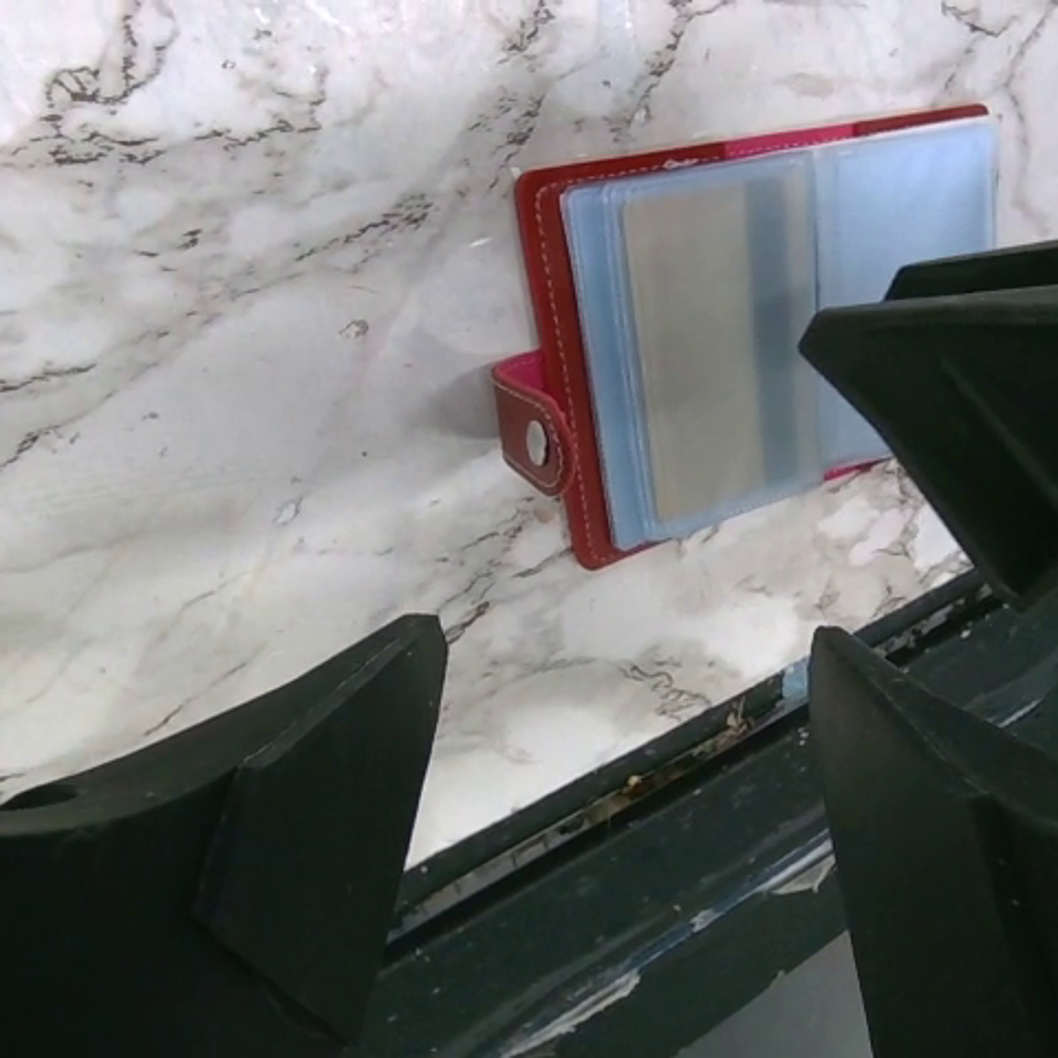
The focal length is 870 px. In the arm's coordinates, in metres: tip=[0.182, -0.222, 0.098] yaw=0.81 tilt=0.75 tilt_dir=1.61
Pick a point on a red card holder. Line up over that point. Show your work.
Red card holder: at (538, 457)
Where the gripper would land: (443, 514)
Offset right in the picture ≈ 0.009 m
Offset up in the picture ≈ 0.022 m
Picture right, in the arm's axes = (cos(yaw), sin(yaw)) = (cos(0.81), sin(0.81)) = (0.689, 0.724)
Picture up, in the arm's axes = (-sin(yaw), cos(yaw)) = (-0.724, 0.689)
Move = offset right × picture right + offset up × picture up = 0.009 × (0.689, 0.724) + 0.022 × (-0.724, 0.689) = (-0.010, 0.022) m
Target = tip + move = (0.182, -0.222) + (-0.010, 0.022) = (0.172, -0.200) m
Distance to move = √((-0.010)² + 0.022²) = 0.024 m
Already lined up (within 0.02 m)? 0.024 ≥ 0.02, so no
